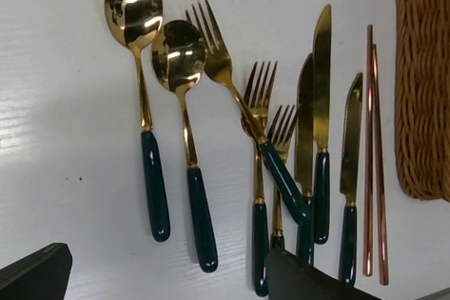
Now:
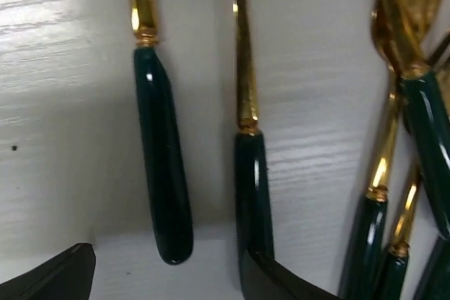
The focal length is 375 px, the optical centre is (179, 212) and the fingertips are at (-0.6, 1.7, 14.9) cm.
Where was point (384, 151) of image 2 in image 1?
[259, 180]
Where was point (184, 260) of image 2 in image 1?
[165, 239]
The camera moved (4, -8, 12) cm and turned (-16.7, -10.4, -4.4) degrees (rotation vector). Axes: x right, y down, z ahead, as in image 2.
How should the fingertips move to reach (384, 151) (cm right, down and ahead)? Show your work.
Same point in image 1: (259, 180)
Lens distortion: small
Corrected for the turn = (259, 180) rotated by (16.7, 10.4, 4.4) degrees = (350, 68)
Shift in y = 68 - 151 = -83 px
Pixels from centre = 68 - 212 = -144 px
Depth = (focal length * move down - pixels from centre * move ahead) / shift = (375 * (-8) - (-144) * 12) / (-83) = (-3000 - (-1728)) / (-83) = -1272 / (-83) = 15.3 cm
Right of the camera = (x - centre x) * depth / focal length = (384 - 179) * 15.3 / 375 = 8.4 cm
Down from the camera = (y - centre y) * depth / focal length = (151 - 212) * 15.3 / 375 = -2.5 cm
Offset = (right, down, depth) - fingertips = (8.4, -2.5, 15.3) - (-0.6, 1.7, 14.9) = (9.0, -4.2, 0.4) cm
Would closing now pinch that exact spot? no
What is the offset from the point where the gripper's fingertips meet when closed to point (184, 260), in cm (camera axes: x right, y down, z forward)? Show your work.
Same point in image 1: (165, 239)
Lens distortion: small
Corrected for the turn = (165, 239) rotated by (16.7, 10.4, 4.4) degrees = (237, 129)
Shift in y = 129 - 260 = -131 px
Pixels from centre = 129 - 212 = -83 px
Depth = (focal length * move down - pixels from centre * move ahead) / shift = (375 * (-8) - (-83) * 12) / (-131) = (-3000 - (-996)) / (-131) = -2004 / (-131) = 15.3 cm
Right of the camera = (x - centre x) * depth / focal length = (184 - 179) * 15.3 / 375 = 0.2 cm
Down from the camera = (y - centre y) * depth / focal length = (260 - 212) * 15.3 / 375 = 2.0 cm
Offset = (right, down, depth) - fingertips = (0.2, 2.0, 15.3) - (-0.6, 1.7, 14.9) = (0.8, 0.3, 0.4) cm
Would closing now pinch that exact spot? yes
